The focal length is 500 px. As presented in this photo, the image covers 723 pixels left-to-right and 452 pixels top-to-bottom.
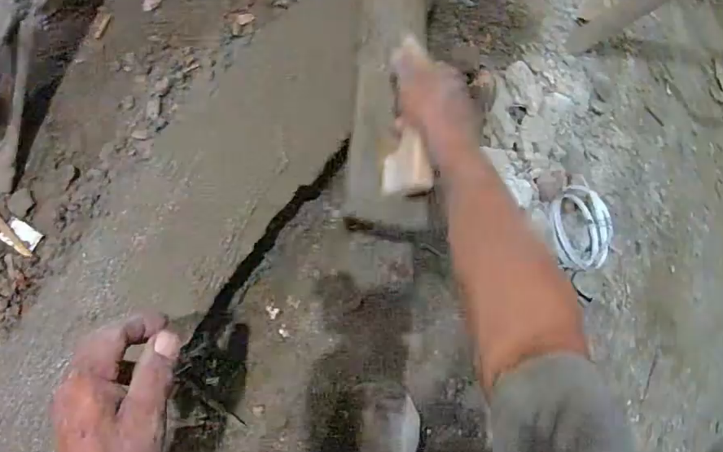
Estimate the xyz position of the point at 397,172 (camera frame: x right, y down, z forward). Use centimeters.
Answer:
(3.8, -5.6, 52.0)

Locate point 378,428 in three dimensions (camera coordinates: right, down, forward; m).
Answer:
(0.030, 0.248, 0.593)

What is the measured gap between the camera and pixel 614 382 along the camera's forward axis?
34.69 inches

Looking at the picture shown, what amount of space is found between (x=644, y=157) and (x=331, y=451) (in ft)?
3.03

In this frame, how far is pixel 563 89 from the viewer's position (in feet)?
2.94

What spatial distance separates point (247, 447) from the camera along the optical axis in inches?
22.31

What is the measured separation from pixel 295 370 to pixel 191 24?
0.48 meters

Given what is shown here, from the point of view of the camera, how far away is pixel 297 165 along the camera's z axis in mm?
614

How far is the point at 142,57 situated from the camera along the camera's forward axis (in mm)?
589

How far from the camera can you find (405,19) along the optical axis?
58.2 centimetres

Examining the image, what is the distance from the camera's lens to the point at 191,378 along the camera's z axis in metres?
0.56

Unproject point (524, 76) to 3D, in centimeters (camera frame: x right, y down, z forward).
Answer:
(29.0, -25.4, 80.2)

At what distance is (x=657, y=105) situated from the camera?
1.07 m

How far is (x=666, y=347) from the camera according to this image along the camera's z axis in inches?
38.69
